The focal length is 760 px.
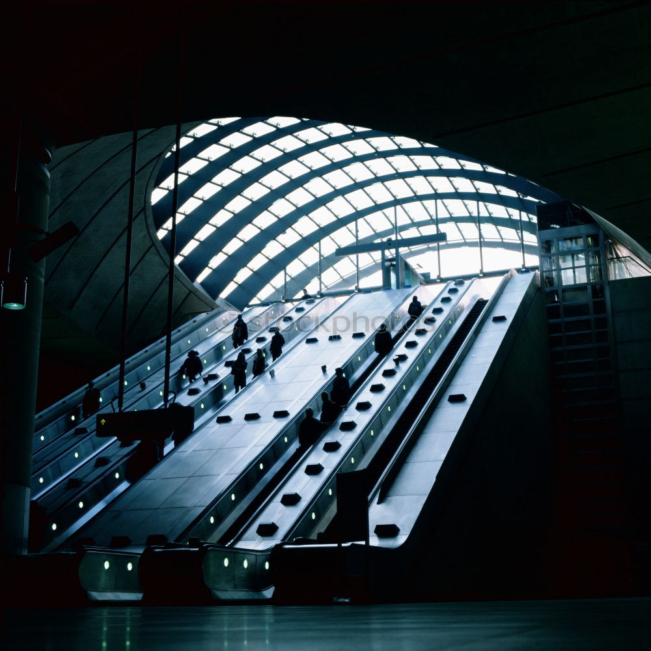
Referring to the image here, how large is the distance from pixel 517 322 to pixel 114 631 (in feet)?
67.2

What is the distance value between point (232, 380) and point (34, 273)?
13030 mm

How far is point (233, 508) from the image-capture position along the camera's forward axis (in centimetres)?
1470

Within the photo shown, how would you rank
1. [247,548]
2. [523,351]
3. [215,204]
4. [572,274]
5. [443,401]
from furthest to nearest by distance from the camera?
[215,204] > [572,274] > [523,351] > [443,401] > [247,548]

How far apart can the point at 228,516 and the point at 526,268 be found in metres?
21.7

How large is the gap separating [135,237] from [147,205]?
214cm

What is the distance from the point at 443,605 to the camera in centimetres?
706

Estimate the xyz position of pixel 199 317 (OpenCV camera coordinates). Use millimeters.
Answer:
(-5721, -370, 34531)

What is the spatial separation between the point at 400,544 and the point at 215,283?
97.7 feet

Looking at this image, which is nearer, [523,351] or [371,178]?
[523,351]

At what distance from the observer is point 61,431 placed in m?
22.6

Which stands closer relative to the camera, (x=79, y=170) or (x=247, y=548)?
(x=247, y=548)

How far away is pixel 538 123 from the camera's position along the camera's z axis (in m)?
11.3

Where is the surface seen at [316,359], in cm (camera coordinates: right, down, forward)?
(-27, 104, 2311)

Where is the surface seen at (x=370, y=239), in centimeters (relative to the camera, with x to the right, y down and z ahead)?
(279, -539, 4750)

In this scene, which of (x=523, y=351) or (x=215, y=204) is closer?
(x=523, y=351)

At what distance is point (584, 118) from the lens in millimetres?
11234

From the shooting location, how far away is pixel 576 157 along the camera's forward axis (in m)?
12.4

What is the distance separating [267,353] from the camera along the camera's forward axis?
2612 centimetres

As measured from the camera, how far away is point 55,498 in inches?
641

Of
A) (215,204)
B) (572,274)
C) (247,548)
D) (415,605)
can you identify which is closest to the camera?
(415,605)

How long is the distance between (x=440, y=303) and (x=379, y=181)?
16.3 m

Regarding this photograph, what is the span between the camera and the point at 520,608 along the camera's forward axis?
551 centimetres
